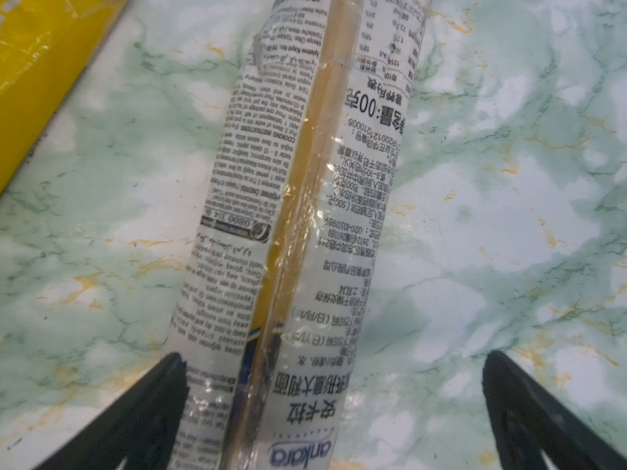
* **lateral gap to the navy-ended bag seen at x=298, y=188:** left by 1.1 centimeters
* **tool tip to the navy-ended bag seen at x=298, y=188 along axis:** 4.6 centimeters
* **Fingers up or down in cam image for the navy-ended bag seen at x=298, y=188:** up
